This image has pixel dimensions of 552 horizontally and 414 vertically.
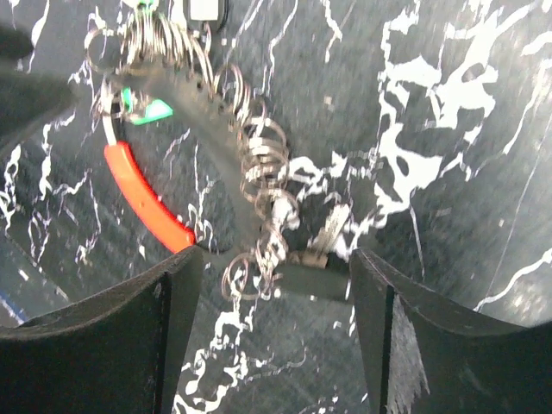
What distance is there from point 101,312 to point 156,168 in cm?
14.9

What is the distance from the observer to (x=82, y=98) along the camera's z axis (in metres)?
0.235

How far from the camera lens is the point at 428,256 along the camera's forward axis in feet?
0.520

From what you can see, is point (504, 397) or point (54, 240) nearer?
point (504, 397)

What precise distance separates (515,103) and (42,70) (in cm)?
26.7

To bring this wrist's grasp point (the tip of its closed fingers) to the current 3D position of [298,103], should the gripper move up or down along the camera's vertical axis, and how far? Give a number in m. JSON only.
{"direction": "up", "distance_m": 0.066}

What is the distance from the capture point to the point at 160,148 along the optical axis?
215 millimetres

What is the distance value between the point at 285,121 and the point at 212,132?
0.043 m

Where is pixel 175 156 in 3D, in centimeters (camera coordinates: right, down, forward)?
(-5.6, -2.8, 21.1)

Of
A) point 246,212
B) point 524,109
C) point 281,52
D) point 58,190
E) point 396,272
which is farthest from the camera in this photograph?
point 58,190

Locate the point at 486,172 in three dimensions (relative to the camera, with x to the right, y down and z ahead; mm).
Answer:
(82, -13, 140)

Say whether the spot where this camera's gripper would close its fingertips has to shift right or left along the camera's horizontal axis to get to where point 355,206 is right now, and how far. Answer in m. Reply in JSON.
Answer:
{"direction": "right", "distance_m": 0.037}

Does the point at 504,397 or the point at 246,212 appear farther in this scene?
the point at 246,212

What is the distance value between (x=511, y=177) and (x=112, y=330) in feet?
0.461

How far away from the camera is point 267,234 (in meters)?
0.195

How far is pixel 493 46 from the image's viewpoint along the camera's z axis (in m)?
0.129

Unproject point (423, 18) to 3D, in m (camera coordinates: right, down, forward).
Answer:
(0.055, -0.071, 0.138)

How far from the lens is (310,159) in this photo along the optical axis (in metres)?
0.173

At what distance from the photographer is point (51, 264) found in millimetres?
298

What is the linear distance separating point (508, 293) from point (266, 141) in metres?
0.125

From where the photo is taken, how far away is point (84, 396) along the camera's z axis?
65mm

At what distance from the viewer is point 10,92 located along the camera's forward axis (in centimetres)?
15.8

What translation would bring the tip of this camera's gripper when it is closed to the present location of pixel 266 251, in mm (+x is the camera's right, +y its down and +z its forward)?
(-4, 4, 49)

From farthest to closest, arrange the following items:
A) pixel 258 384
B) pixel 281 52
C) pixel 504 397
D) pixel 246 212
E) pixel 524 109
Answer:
pixel 258 384 > pixel 246 212 > pixel 281 52 > pixel 524 109 > pixel 504 397

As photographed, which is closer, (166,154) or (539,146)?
(539,146)

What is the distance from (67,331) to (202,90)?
150 millimetres

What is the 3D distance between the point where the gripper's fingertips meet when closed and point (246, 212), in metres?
0.053
